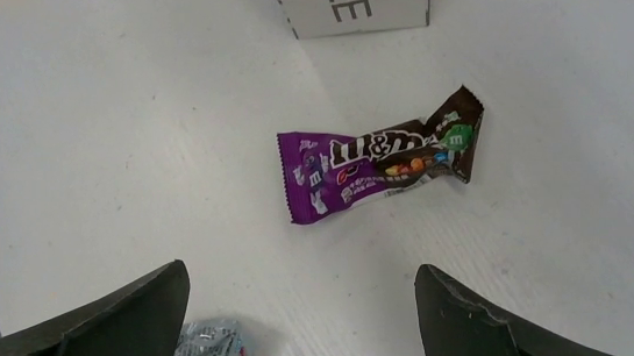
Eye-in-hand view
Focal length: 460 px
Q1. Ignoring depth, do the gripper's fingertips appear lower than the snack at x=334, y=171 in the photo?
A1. Yes

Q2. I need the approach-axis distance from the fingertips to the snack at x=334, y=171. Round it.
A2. Around 12 cm

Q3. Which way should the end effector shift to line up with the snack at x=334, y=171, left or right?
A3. Right

